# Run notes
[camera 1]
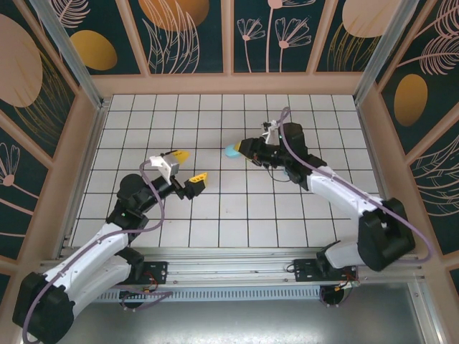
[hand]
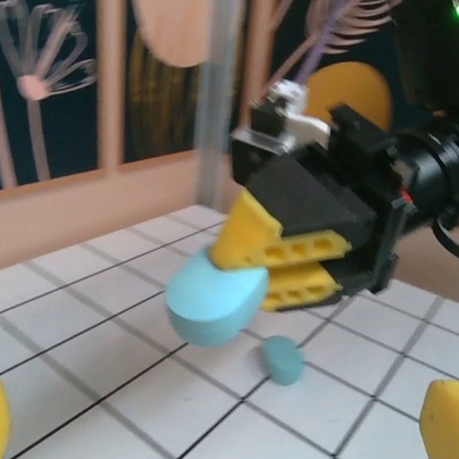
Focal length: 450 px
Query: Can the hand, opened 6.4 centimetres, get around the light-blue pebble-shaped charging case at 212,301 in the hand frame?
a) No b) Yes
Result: b
